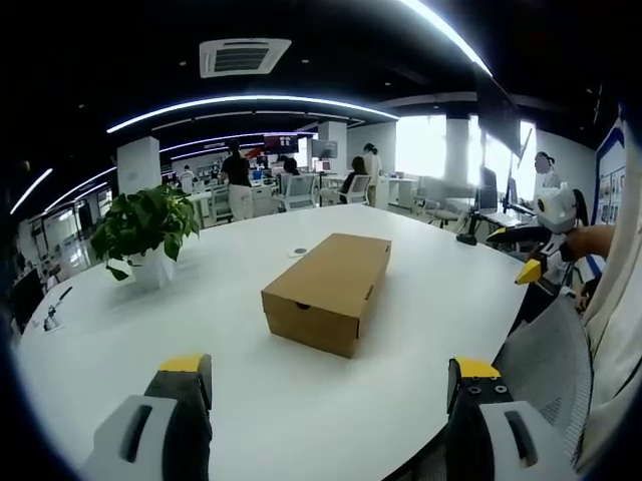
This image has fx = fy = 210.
### If I'm looking through this camera, how far away is the spot at pixel x=289, y=308?
Estimated at 0.302 metres.

### If I'm looking through this camera, how far away is the spot at pixel x=354, y=170?
Estimated at 2.841 metres.

### If I'm looking through this camera, how far away is the spot at pixel x=349, y=358?
Estimated at 0.303 metres.

### If I'm looking through this camera, how far away is the spot at pixel x=235, y=432?
Estimated at 0.181 metres.

### If I'm looking through this camera, how far away is the spot at pixel x=278, y=98?
Estimated at 3.136 metres.

### If I'm looking through this camera, how far away is the spot at pixel x=441, y=160?
Estimated at 3.880 metres.

